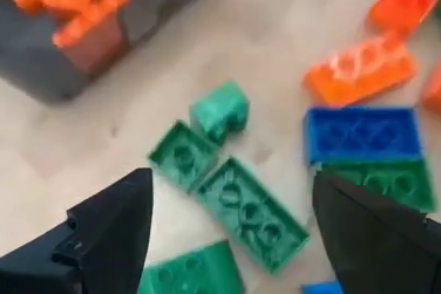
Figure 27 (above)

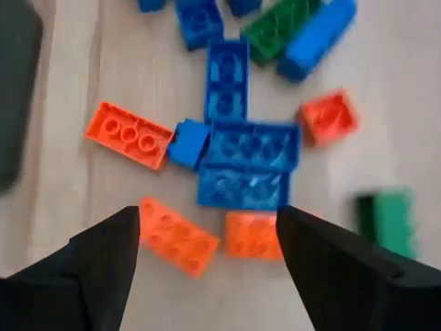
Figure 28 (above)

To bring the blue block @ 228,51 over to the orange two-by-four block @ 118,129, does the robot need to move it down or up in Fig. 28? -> down
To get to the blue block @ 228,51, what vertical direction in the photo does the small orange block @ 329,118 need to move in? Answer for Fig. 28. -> up
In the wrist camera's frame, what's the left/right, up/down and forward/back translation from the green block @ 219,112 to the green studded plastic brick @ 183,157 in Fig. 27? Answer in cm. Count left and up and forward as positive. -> [+2.2, -2.7, +0.7]
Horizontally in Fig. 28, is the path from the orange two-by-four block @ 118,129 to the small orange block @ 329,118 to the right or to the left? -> right
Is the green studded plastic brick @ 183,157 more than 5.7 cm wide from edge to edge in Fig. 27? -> Nope.
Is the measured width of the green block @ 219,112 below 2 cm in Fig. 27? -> Nope.
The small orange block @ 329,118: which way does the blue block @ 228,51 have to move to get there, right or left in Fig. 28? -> right
